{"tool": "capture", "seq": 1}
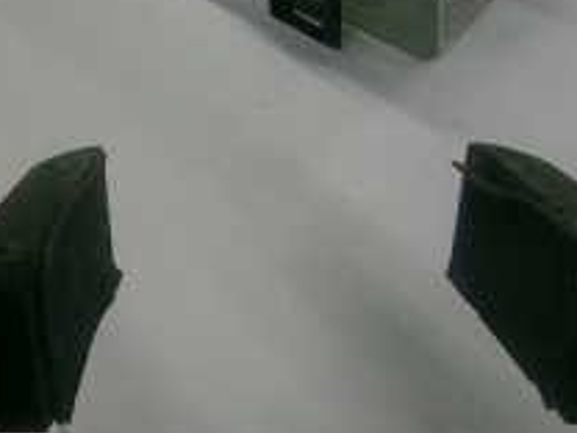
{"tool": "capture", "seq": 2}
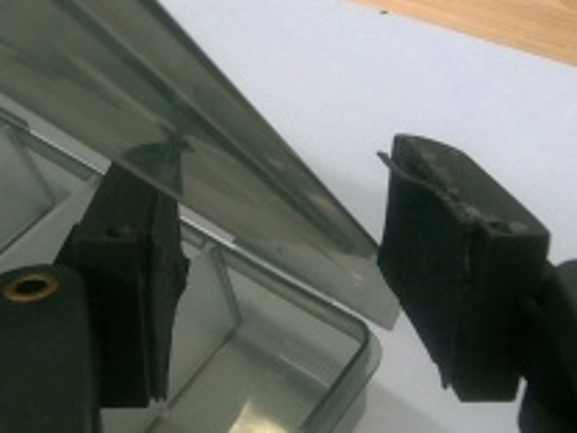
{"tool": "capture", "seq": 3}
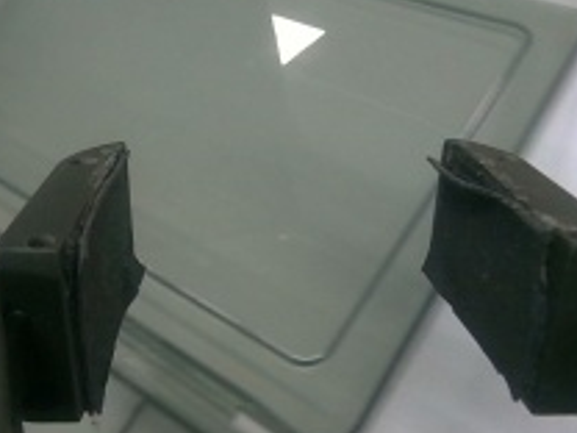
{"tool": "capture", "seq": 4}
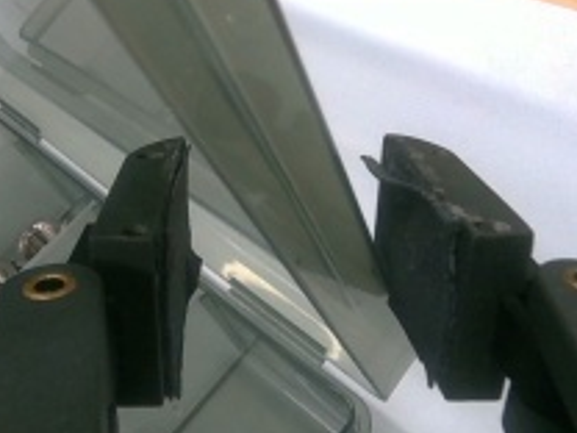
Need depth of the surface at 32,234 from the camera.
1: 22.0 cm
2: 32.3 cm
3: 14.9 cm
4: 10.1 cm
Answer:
1
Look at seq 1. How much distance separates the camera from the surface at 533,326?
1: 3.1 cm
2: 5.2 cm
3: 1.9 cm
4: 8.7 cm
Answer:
4
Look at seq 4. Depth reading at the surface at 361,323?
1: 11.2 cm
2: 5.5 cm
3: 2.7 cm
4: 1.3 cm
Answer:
1
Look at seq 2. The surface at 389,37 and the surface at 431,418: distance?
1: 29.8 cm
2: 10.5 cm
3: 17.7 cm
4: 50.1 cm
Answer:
3
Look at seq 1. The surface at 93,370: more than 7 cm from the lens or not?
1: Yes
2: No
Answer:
1
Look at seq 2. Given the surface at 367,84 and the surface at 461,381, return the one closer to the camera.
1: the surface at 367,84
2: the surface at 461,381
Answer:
2
